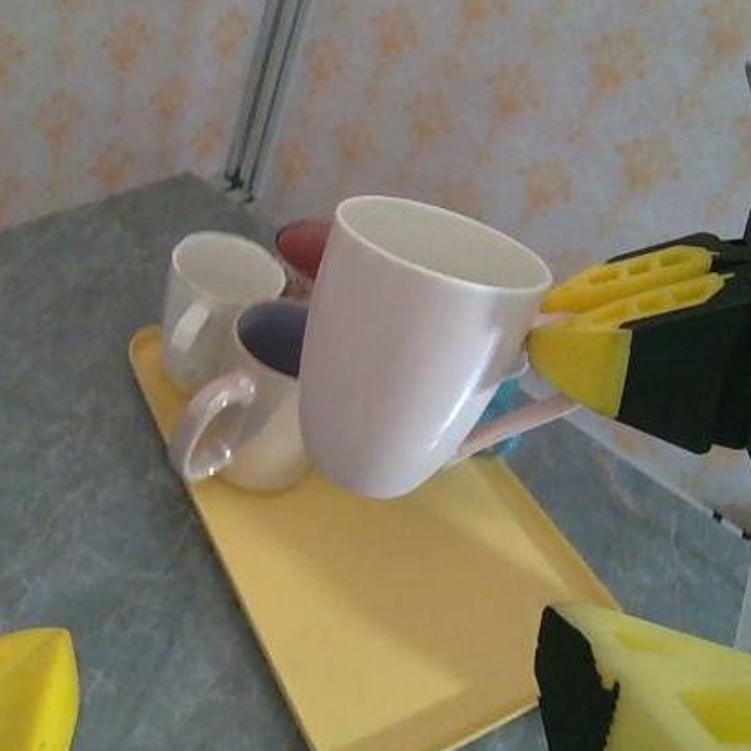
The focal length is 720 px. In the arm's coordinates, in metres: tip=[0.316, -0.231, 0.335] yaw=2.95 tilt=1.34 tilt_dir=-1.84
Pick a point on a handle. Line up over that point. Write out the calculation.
Handle: pixel (232, 391)
Going straight down, the gripper lands: below the picture
Gap right in the picture ≈ 0.020 m
Gap up in the picture ≈ 0.286 m
Picture right, in the arm's axes = (cos(yaw), sin(yaw)) = (cos(2.95), sin(2.95)) = (-0.982, 0.190)
Picture up, in the arm's axes = (-sin(yaw), cos(yaw)) = (-0.190, -0.982)
Move = gap right * picture right + gap up * picture up = 0.020 * (-0.982, 0.190) + 0.286 * (-0.190, -0.982) = (-0.074, -0.277) m
Target = tip + move = (0.316, -0.231) + (-0.074, -0.277) = (0.242, -0.508) m
Length of the move = sqrt((-0.074)^2 + (-0.277)^2) = 0.287 m
Lined up already (within 0.02 m)? 0.287 >= 0.02, so no
